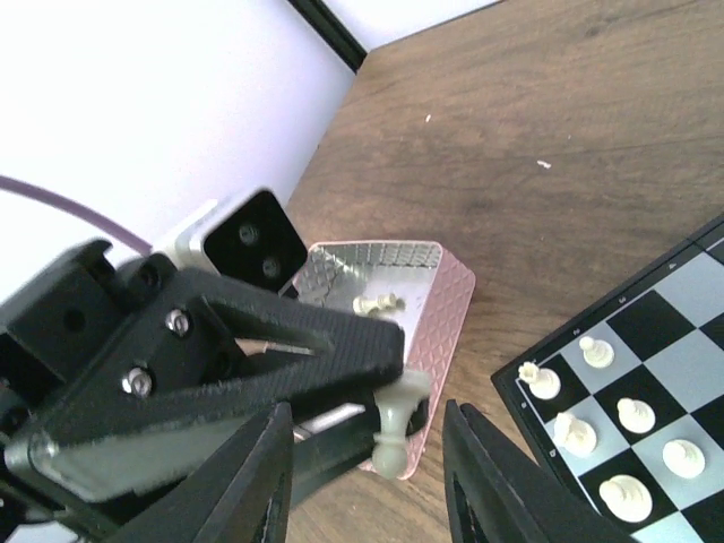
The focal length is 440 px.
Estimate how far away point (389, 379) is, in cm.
10.0
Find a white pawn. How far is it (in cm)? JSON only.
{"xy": [544, 381], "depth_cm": 25.5}
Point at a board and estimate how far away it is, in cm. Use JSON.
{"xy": [662, 319], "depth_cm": 24.0}
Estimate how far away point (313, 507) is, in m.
0.362
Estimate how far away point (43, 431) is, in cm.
9.7
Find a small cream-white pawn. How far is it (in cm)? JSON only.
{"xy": [637, 417], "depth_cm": 21.6}
